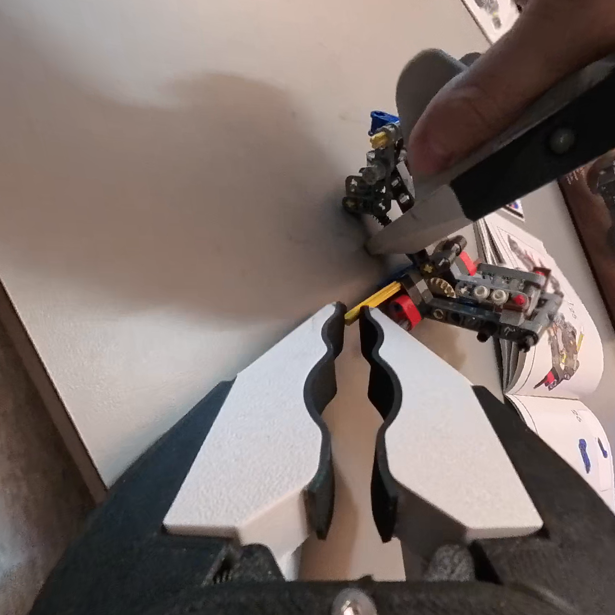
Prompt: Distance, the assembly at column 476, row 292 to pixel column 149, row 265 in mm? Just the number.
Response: 125

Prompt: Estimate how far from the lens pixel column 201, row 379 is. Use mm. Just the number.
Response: 124

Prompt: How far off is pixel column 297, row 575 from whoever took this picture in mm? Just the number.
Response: 117

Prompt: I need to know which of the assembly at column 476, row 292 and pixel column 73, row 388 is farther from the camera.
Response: assembly at column 476, row 292

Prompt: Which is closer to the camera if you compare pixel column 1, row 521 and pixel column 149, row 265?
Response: pixel column 1, row 521

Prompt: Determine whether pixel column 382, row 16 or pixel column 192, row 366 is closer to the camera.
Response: pixel column 192, row 366

